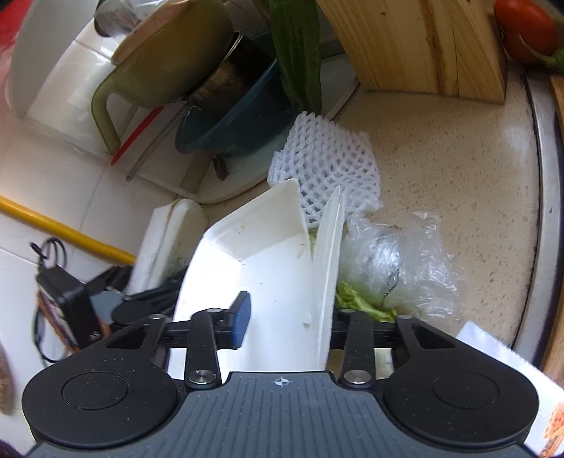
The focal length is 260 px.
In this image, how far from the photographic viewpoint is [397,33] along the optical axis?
144mm

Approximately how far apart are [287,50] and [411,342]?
0.241 metres

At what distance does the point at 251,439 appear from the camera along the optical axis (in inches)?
1.50

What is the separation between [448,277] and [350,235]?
0.063 m

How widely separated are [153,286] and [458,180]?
0.297 meters

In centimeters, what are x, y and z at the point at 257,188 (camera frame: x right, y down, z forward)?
(-2.7, -5.8, 30.9)

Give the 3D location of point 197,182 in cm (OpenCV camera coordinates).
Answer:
(-13.1, -8.8, 40.1)

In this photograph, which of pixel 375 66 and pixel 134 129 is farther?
pixel 134 129

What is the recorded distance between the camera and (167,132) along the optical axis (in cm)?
33.9

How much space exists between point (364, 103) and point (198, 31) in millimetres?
186

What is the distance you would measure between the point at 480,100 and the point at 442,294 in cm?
17.4

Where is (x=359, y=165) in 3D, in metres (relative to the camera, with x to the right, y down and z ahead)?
(0.061, -0.056, 0.195)

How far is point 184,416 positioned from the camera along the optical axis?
0.042m

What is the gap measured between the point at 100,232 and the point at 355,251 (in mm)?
358

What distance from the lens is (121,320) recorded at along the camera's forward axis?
203mm

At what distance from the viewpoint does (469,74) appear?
13.8 centimetres

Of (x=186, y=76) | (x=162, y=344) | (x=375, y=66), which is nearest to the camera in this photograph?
(x=162, y=344)

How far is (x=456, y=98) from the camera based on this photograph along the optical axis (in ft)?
0.557

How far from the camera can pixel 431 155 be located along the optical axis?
6.88 inches

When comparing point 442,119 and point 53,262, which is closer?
point 442,119

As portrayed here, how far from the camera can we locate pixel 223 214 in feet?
1.130

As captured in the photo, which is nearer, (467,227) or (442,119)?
(467,227)

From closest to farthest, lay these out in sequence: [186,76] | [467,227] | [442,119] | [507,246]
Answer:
[507,246]
[467,227]
[442,119]
[186,76]
